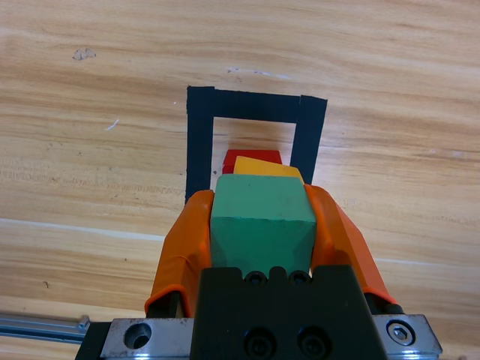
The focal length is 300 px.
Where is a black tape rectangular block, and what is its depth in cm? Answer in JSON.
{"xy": [201, 142], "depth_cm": 23.1}
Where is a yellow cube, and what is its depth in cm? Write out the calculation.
Pixel: (262, 167)
Opposite edges: (235, 164), (299, 172)
Span in pixels = √((299 − 235)² + (172 − 164)²) = 64 px
Physical span ≈ 3.9 cm
Distance from the camera = focal length × physical span ÷ span in pixels = 300 × 3.9 ÷ 64 = 18.3 cm
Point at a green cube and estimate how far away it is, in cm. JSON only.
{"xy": [261, 214], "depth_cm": 11.3}
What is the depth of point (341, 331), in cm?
6.4
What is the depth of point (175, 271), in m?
0.09
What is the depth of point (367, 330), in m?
0.06
